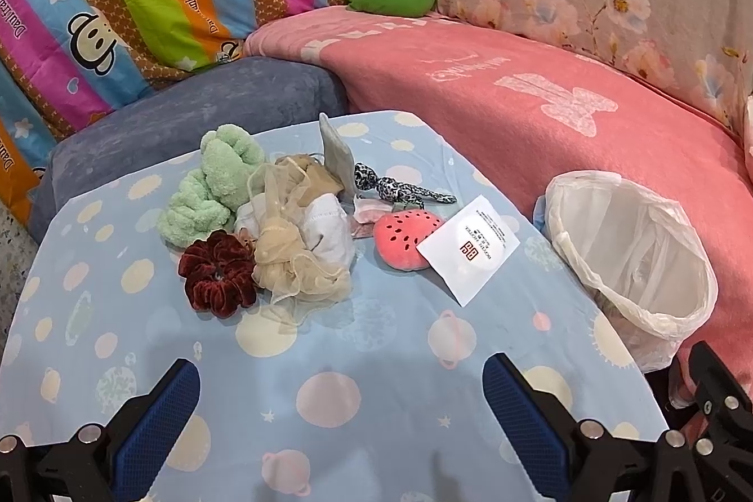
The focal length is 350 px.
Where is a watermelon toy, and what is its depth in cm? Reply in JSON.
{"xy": [401, 232], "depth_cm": 29.9}
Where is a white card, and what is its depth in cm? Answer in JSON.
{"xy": [470, 245], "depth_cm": 30.3}
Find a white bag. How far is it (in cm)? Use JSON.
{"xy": [629, 243], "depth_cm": 37.5}
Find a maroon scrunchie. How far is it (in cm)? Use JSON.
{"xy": [217, 268], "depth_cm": 30.5}
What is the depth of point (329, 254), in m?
0.291
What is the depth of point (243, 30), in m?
0.908
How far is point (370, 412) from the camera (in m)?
0.230
